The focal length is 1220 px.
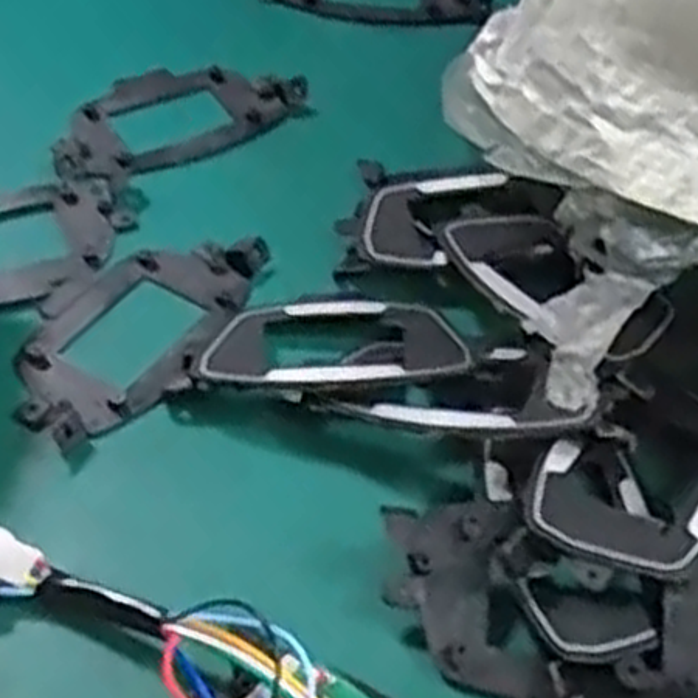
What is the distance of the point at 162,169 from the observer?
1.800 feet

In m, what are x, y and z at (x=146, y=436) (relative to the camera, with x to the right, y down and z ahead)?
(-0.075, 0.033, 0.452)

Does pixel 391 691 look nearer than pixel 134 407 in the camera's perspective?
Yes

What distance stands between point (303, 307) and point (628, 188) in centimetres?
13.3

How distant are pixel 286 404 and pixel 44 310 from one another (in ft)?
0.371

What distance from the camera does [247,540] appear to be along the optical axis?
1.401ft

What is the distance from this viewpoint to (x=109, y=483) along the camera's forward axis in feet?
1.447

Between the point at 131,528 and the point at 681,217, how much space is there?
0.220 m

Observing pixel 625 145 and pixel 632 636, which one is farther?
pixel 625 145

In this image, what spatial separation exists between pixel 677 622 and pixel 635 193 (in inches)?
5.73

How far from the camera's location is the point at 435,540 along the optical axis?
0.403 meters

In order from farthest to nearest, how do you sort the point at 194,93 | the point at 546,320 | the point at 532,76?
the point at 194,93 → the point at 532,76 → the point at 546,320

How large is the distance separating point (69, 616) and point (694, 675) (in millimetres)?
196

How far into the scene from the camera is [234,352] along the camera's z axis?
0.463m

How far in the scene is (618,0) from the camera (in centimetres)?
43.9

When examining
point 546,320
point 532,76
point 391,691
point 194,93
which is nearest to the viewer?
point 391,691

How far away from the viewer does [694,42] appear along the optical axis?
419 millimetres

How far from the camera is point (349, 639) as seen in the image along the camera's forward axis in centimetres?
40.0

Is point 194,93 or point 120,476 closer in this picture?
point 120,476

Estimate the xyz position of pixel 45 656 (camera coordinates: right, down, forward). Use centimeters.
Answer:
(-9.6, 9.8, 38.8)

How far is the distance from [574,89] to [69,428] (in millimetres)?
227

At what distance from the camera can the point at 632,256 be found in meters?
0.440

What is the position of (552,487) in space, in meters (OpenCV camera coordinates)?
(0.066, 0.045, 0.408)
